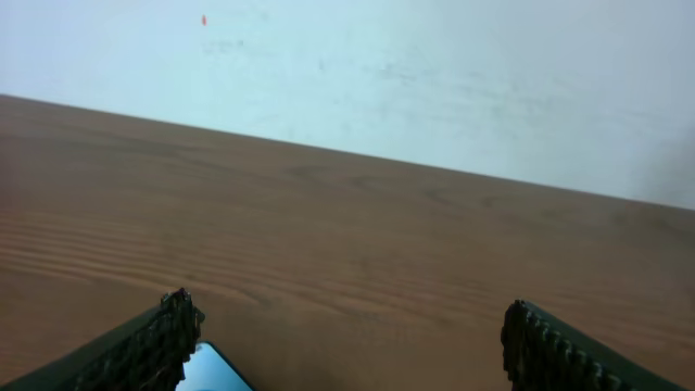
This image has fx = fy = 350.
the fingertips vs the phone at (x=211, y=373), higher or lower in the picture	higher
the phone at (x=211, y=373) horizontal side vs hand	left
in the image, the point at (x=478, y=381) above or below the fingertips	below
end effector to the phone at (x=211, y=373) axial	89 millimetres
